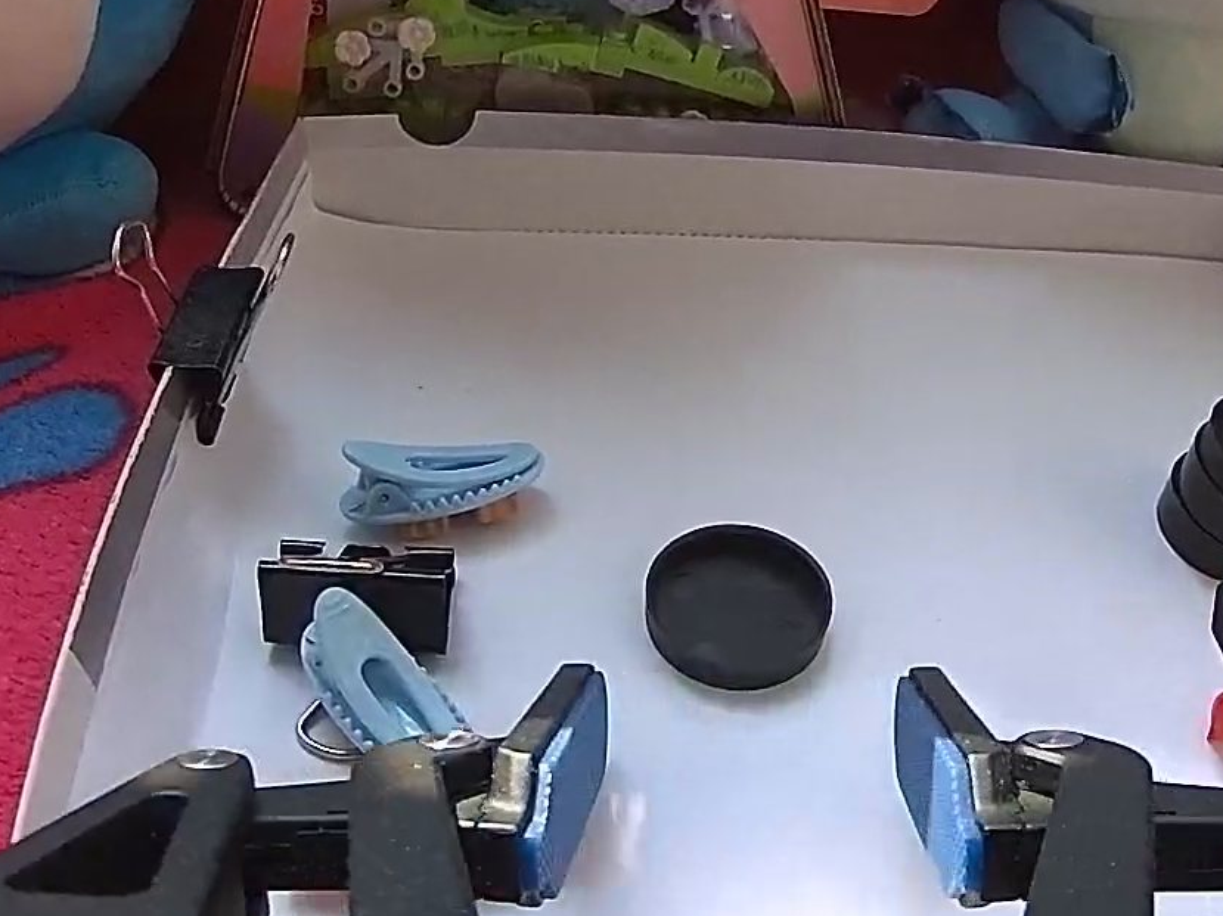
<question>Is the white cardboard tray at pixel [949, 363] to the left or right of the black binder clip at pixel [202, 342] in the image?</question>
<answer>Right.</answer>
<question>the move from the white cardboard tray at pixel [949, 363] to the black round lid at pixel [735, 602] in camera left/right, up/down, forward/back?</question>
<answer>Left by 5.1 cm, down by 4.7 cm, back by 6.8 cm.</answer>
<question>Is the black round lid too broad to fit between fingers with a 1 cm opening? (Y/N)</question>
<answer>Y.</answer>
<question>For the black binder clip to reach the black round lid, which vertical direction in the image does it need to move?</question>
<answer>Down.</answer>
